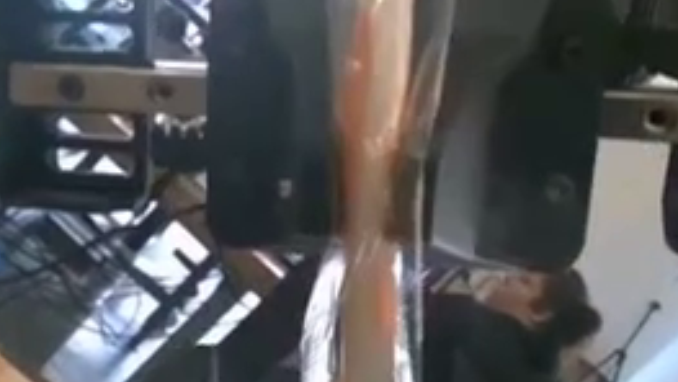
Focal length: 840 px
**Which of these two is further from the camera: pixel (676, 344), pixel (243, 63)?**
pixel (676, 344)

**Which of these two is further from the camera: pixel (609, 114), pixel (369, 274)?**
pixel (609, 114)

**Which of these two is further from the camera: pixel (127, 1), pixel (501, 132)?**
pixel (127, 1)

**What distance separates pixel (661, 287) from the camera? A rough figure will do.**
186 in

